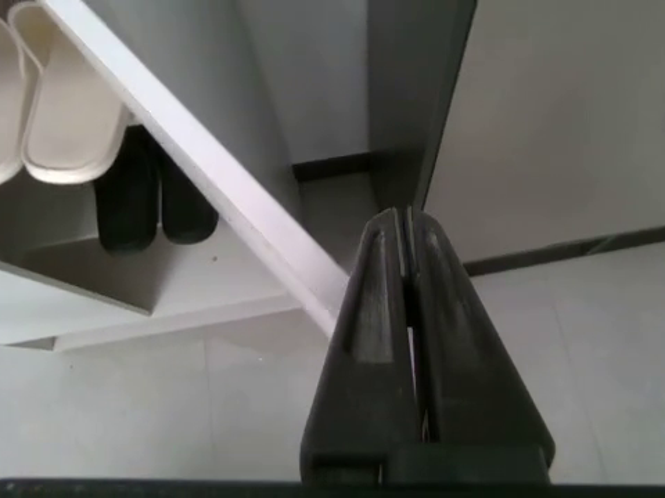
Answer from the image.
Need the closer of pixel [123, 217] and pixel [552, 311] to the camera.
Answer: pixel [123, 217]
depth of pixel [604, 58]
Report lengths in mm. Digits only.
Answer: 316
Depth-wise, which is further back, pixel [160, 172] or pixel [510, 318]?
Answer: pixel [510, 318]
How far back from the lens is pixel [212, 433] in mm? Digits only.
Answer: 977
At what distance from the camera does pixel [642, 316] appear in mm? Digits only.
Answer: 966
